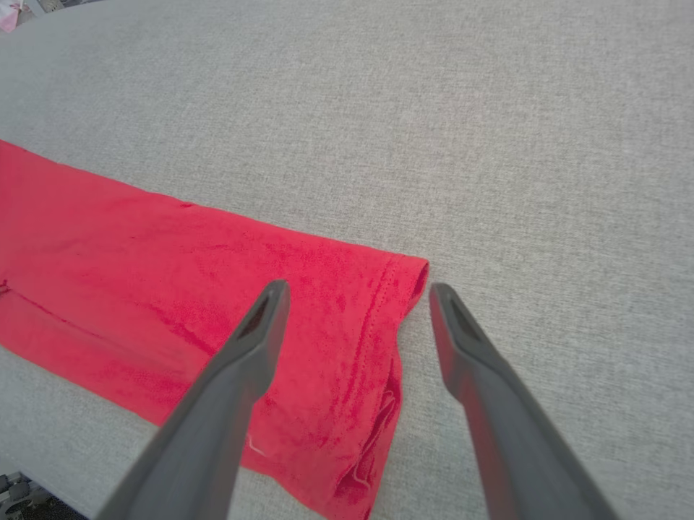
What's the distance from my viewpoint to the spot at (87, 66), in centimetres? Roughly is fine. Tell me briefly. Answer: 35 centimeters from the camera.
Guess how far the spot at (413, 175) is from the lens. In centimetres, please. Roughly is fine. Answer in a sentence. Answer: It's 21 centimeters away.
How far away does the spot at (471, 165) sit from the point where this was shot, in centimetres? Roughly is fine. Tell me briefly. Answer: Roughly 21 centimeters.
